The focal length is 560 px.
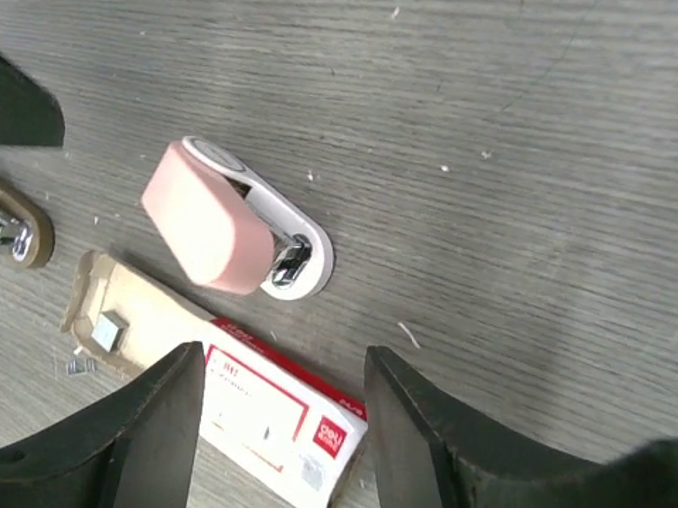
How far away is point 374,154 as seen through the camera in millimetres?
178

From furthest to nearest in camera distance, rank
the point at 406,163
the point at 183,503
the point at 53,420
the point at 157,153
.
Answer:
the point at 53,420
the point at 157,153
the point at 406,163
the point at 183,503

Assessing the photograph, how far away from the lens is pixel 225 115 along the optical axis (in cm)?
20.3

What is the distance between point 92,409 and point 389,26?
0.141 m

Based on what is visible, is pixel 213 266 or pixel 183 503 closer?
pixel 183 503

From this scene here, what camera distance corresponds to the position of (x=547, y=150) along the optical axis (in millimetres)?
157

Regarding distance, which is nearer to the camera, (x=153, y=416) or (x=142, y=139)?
(x=153, y=416)

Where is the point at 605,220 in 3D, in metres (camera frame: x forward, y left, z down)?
(0.150, -0.069, -0.009)

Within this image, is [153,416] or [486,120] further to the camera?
[486,120]

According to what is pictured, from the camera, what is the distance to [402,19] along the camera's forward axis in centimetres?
17.5

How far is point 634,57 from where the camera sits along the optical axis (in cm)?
14.9

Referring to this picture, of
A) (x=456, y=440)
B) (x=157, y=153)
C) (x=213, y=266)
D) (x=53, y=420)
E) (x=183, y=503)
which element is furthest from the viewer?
(x=53, y=420)

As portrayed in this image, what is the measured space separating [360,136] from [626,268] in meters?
0.085

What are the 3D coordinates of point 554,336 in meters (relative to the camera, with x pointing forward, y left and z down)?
(0.154, -0.058, 0.022)

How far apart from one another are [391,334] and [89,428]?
10.6 cm

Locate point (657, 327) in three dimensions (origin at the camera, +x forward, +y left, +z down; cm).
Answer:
(14.4, -7.9, 1.9)

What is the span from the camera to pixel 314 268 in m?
0.179

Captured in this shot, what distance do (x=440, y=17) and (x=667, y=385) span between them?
0.118m

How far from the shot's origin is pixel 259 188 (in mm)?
185

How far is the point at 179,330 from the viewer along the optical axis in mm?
207

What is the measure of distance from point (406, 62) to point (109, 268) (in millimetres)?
139

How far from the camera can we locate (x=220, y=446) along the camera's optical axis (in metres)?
0.187

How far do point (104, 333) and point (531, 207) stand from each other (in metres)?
0.165
